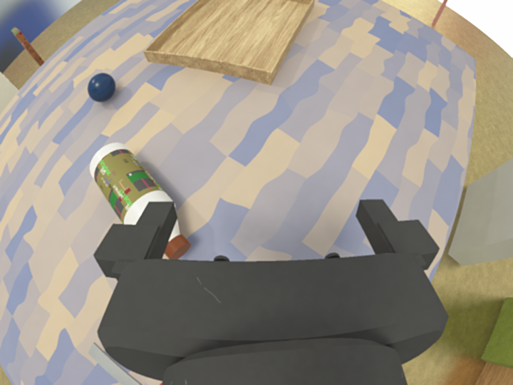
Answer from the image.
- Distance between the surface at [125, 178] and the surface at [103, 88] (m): 0.22 m
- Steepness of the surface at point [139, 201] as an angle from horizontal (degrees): 11°
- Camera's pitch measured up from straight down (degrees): 19°
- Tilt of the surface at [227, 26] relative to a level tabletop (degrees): 0°
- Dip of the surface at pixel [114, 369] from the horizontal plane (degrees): 1°
